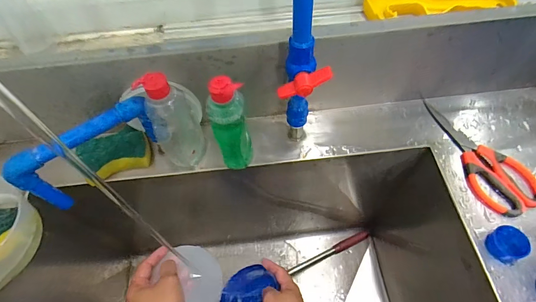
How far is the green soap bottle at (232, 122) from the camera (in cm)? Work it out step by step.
Endpoints: (220, 75), (235, 169)
True size ≈ 12.6 cm
Size in pixels = sqrt((235 - 220)^2 + (169 - 75)^2) = 95 px
Focal length ≈ 310 px
Depth = focal length * true size / size in pixels = 310 * 12.6 / 95 = 41.1 cm
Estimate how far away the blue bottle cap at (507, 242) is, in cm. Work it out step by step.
Endpoints: (484, 244), (530, 244)
True size ≈ 5.6 cm
Size in pixels = 530 - 484 = 46 px
Depth = focal length * true size / size in pixels = 310 * 5.6 / 46 = 37.7 cm
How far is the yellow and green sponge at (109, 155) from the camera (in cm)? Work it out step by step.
Endpoints: (87, 165), (150, 141)
True size ≈ 10.2 cm
Size in pixels = sqrt((150 - 87)^2 + (165 - 141)^2) = 67 px
Depth = focal length * true size / size in pixels = 310 * 10.2 / 67 = 47.2 cm
